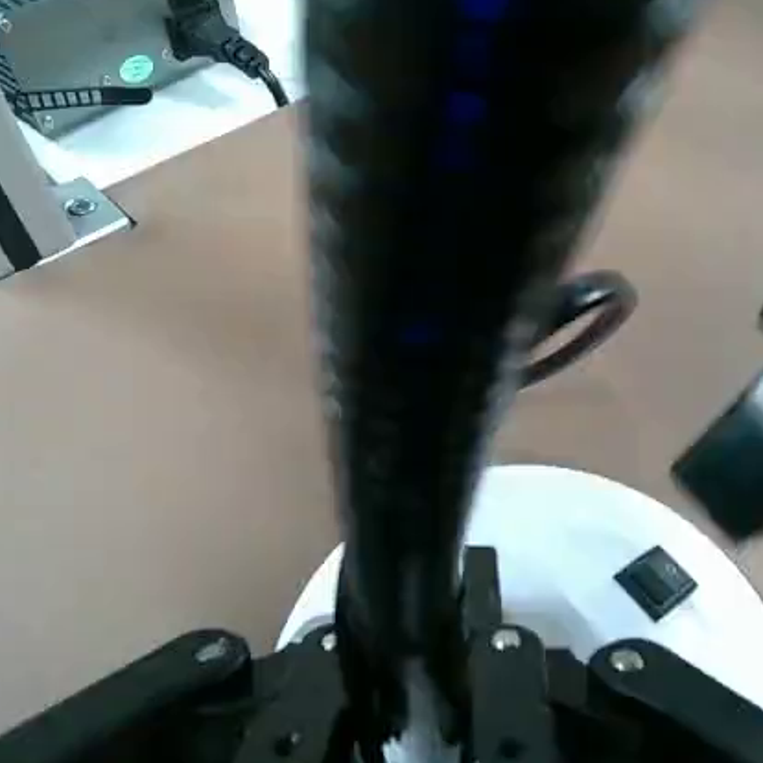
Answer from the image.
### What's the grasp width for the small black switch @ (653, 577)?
Close to 1.6 cm.

